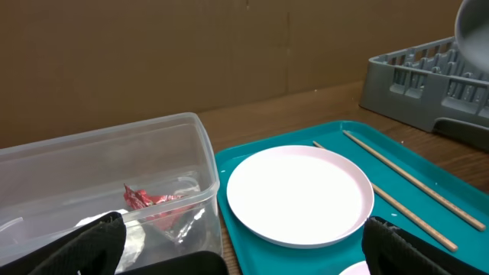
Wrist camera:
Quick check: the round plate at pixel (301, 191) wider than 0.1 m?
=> yes
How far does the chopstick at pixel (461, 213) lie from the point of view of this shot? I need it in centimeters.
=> about 28.6 cm
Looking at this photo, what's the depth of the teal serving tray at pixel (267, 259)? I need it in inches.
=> about 10.4 in
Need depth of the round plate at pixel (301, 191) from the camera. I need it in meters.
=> about 0.342 m
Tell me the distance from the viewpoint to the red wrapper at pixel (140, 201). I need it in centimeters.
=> about 34.1 cm
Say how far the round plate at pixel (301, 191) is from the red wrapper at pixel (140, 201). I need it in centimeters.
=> about 22.3 cm
